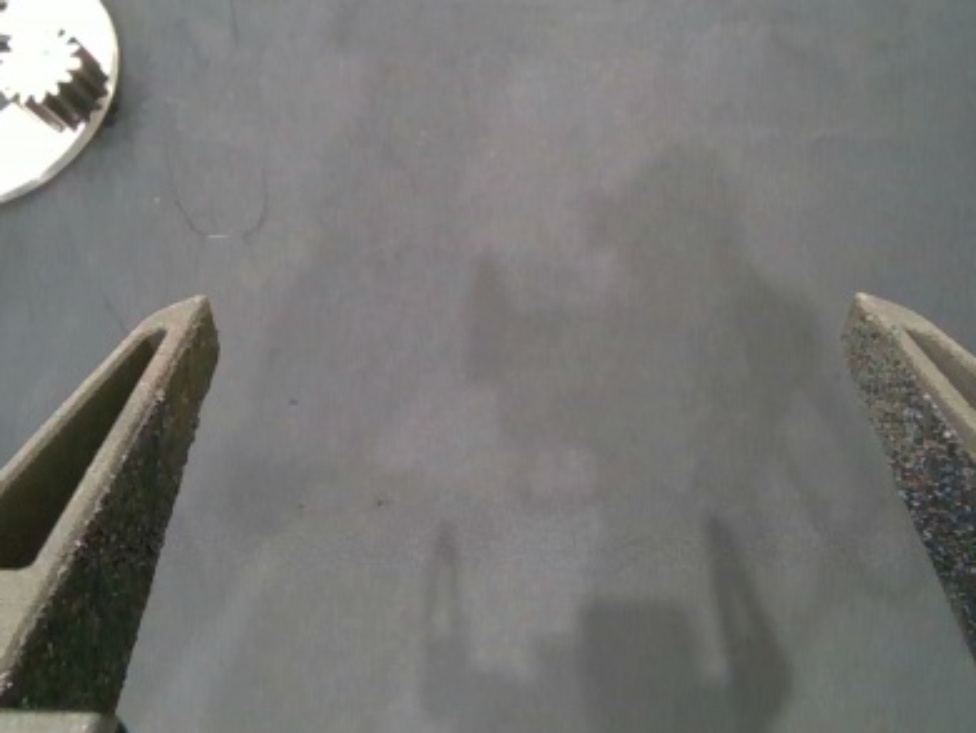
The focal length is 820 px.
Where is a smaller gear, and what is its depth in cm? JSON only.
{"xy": [51, 73], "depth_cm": 35.0}
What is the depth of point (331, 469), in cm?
31.7
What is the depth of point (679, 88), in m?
0.333
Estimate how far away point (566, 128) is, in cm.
33.7
